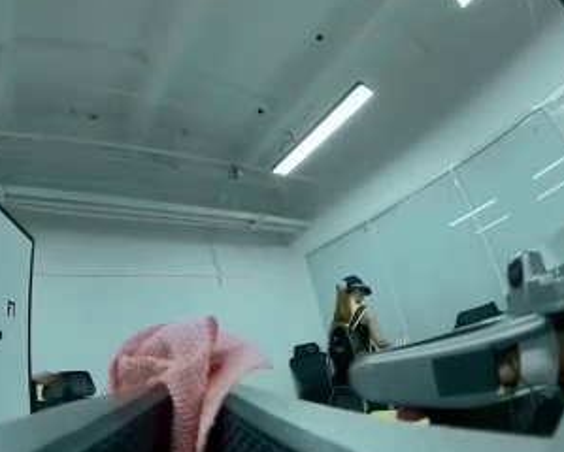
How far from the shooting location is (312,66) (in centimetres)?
243.7

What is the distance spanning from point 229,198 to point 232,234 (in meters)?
0.510

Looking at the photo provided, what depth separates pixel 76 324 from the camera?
211.4 centimetres

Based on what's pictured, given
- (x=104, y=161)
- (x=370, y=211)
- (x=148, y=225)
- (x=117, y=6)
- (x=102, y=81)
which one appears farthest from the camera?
(x=370, y=211)

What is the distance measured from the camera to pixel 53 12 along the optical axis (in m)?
1.206

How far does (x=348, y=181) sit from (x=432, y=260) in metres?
1.473

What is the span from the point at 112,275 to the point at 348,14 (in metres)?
3.231

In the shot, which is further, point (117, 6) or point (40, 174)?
point (40, 174)

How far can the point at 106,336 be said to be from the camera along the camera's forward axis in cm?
227.9

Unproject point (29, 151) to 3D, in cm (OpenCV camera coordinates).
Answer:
(-223.9, -74.9, 188.0)

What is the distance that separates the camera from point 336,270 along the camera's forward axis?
13.521 ft

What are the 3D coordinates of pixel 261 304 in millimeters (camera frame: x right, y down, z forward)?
(-243, 1026, 3712)

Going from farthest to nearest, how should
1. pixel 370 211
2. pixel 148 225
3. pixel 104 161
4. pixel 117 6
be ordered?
1. pixel 370 211
2. pixel 148 225
3. pixel 104 161
4. pixel 117 6

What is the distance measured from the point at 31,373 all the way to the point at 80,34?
6.978 ft

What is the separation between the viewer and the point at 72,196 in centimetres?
222.8

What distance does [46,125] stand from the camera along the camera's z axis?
6.092 feet

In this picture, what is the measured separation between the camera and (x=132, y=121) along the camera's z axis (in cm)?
227.0

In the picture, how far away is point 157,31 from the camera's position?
5.531 ft

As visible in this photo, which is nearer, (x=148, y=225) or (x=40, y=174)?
(x=40, y=174)

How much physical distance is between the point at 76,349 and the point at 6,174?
1.944 m

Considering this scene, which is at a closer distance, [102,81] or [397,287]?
[102,81]

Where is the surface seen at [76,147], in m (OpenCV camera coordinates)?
(-1.841, -0.776, 2.121)

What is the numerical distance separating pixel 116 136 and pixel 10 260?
202.6 centimetres
